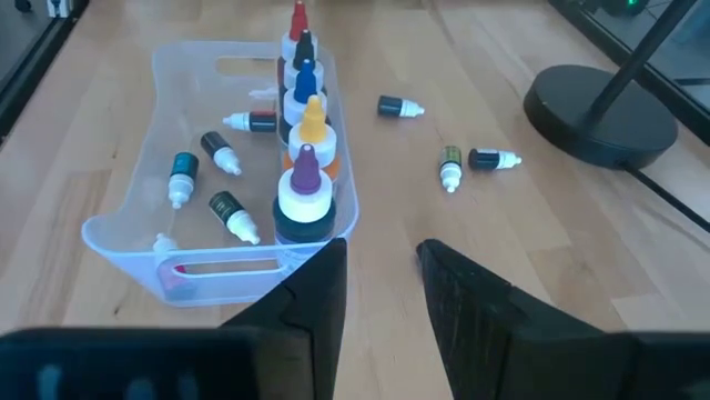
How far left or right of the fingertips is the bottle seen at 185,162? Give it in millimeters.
Estimate: 144 mm left.
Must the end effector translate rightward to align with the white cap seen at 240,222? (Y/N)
N.
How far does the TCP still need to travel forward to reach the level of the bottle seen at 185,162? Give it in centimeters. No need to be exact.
Roughly 18 cm ahead of the tips.
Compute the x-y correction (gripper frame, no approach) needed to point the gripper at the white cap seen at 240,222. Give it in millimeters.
The gripper should go 91 mm left and 49 mm down.
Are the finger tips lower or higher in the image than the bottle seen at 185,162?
In the image, the finger tips appear lower than the bottle seen at 185,162.
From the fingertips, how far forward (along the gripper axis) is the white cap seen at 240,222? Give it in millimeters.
That'd be 138 mm.
